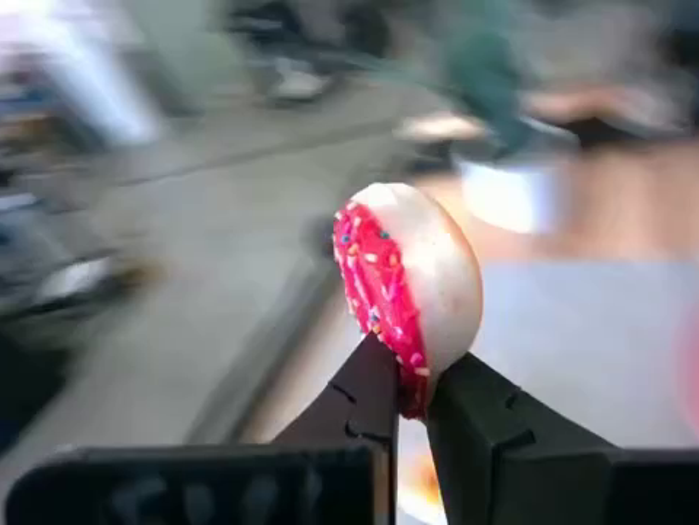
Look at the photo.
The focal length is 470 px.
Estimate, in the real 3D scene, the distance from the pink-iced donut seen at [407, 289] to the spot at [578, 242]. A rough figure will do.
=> 42 centimeters
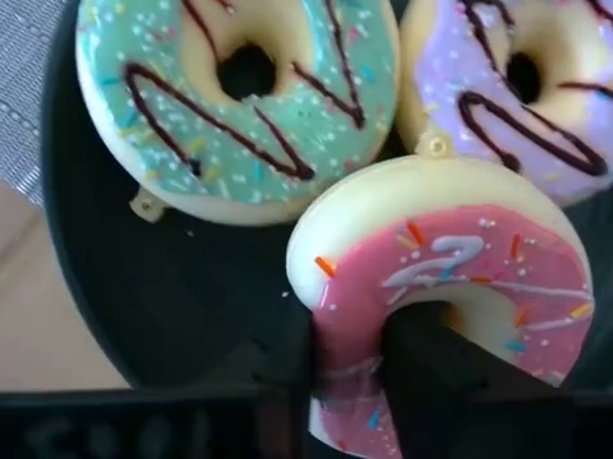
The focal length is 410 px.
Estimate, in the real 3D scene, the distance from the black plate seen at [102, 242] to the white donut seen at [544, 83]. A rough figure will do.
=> 14 centimeters
